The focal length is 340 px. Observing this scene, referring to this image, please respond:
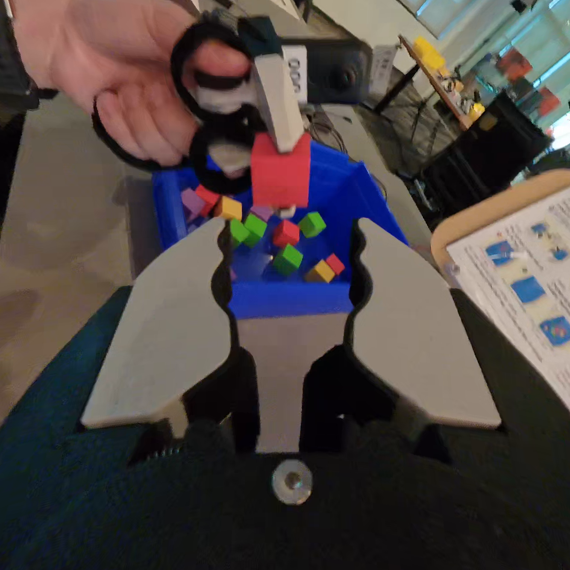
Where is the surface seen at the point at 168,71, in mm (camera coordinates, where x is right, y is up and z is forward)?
(-70, 130, 195)

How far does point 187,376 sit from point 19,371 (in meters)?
0.235

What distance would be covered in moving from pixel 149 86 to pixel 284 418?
294 millimetres

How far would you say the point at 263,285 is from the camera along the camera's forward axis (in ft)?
0.868

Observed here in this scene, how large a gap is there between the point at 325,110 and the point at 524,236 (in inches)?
23.64

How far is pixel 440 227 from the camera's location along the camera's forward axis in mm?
503

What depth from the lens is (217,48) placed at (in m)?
0.159

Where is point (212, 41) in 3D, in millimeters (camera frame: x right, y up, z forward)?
(-36, 122, 159)

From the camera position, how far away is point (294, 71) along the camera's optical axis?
0.794ft

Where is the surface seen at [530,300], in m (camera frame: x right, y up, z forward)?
(0.320, -0.016, 0.447)

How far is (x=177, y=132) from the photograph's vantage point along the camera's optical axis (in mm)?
196

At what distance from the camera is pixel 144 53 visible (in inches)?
7.28

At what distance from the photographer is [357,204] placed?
19.69 inches

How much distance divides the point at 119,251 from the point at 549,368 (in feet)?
1.655

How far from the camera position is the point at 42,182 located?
0.309m

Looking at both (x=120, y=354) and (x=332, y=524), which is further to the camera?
(x=120, y=354)

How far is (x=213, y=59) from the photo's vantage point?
0.524 ft

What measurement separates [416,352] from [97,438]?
0.063 metres

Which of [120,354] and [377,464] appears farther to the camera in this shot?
[120,354]

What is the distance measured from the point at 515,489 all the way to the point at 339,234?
0.479m
